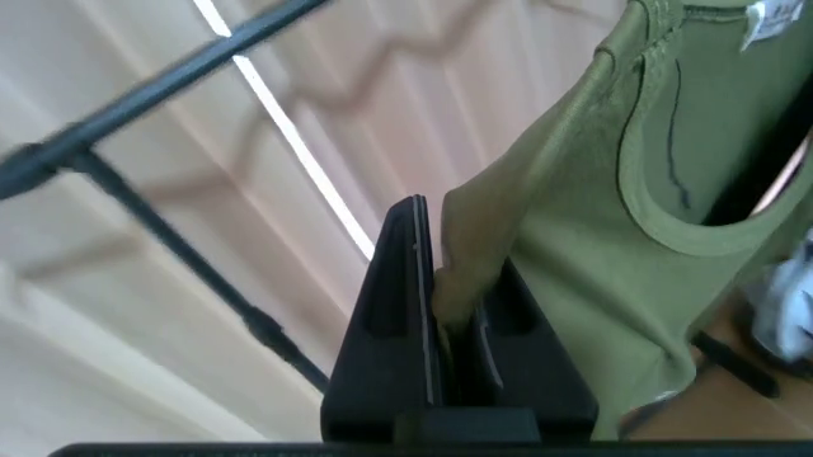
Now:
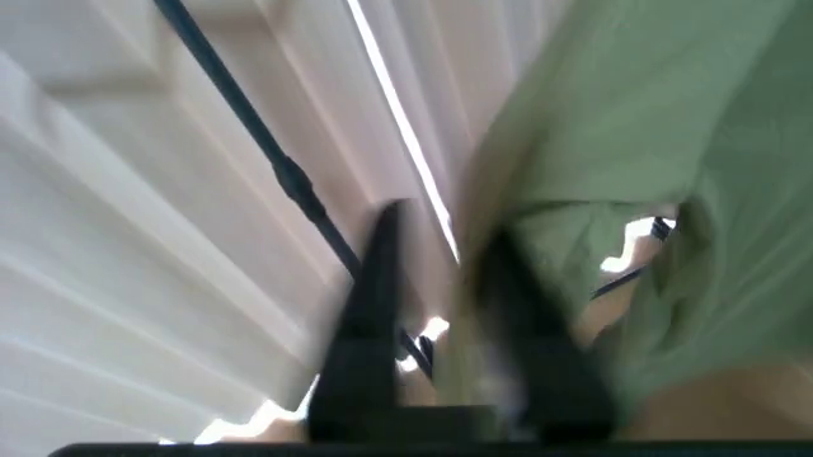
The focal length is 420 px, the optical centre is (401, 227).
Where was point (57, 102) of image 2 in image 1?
[35, 282]
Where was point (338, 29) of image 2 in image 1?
[295, 178]
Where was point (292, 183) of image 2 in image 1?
[264, 331]
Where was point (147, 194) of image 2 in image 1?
[125, 349]
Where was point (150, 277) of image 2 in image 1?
[131, 427]
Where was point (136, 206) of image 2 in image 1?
[114, 361]
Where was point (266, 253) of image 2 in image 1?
[249, 384]
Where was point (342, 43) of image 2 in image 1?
[300, 188]
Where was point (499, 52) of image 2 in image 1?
[446, 170]
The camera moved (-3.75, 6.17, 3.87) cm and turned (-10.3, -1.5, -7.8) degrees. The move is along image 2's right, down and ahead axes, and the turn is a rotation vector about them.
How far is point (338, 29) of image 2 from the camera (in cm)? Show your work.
Same point in image 1: (295, 178)
Lens distortion: small
Without the rotation = (295, 178) rotated by (10.3, 1.5, 7.8) degrees = (316, 86)
Shift in y = 86 - 29 = 57 px
Pixels from centre = 86 - 227 = -141 px
Depth = (focal length * move down - pixels from centre * move ahead) / shift = (420 * 6.17 - (-141) * 3.87) / 57 = (2591.4 - (-545.67)) / 57 = 3137.07 / 57 = 55.0 cm
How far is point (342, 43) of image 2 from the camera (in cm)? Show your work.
Same point in image 1: (300, 188)
Lens distortion: small
Without the rotation = (300, 188) rotated by (10.3, 1.5, 7.8) degrees = (320, 97)
Shift in y = 97 - 43 = 54 px
Pixels from centre = 97 - 227 = -130 px
Depth = (focal length * move down - pixels from centre * move ahead) / shift = (420 * 6.17 - (-130) * 3.87) / 54 = (2591.4 - (-503.1)) / 54 = 3094.5 / 54 = 57.3 cm
